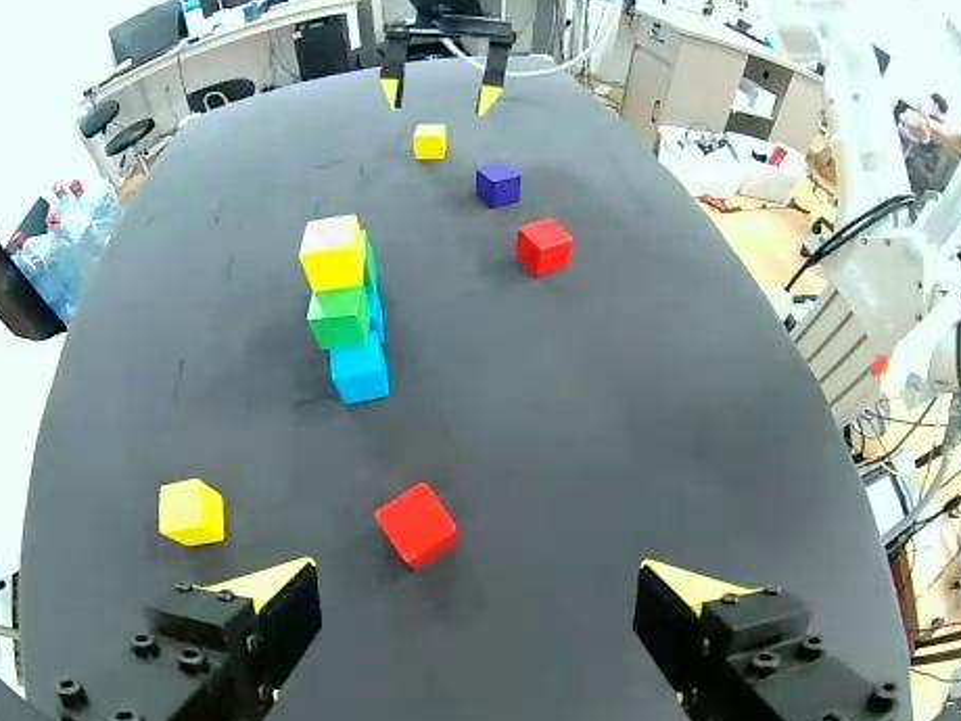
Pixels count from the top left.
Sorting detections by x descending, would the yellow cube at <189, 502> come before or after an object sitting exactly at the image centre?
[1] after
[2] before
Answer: [1]
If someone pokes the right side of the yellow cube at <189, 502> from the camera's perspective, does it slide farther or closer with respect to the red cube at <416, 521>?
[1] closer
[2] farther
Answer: [2]
